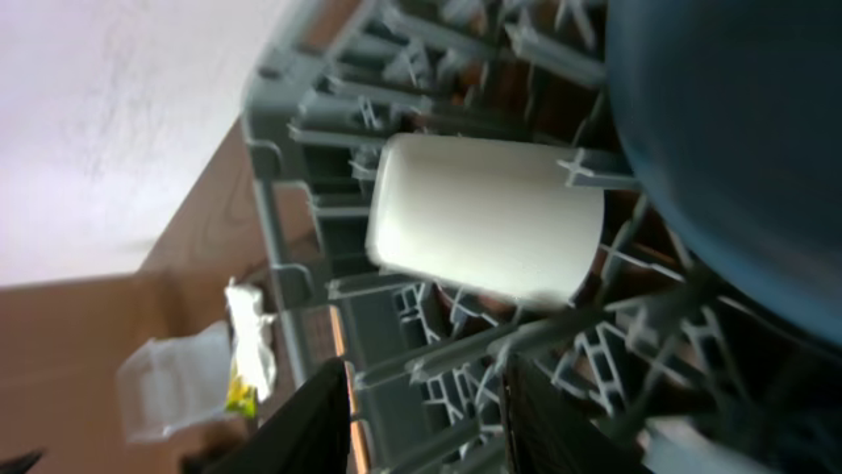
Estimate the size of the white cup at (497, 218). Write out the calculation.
Actual span ≈ 9.0 cm
Opposite edges: (373, 199), (599, 234)
Span in pixels = √((599 − 373)² + (234 − 199)²) = 229 px
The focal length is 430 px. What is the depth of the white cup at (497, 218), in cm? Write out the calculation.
Depth = focal length × actual span ÷ span in pixels = 430 × 9.0 ÷ 229 = 16.9 cm
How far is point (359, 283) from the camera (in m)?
0.260
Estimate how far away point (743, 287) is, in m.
0.123
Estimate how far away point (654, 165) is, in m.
0.130
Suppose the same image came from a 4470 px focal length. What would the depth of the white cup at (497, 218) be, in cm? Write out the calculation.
Depth = focal length × actual span ÷ span in pixels = 4470 × 9.0 ÷ 229 = 175.7 cm
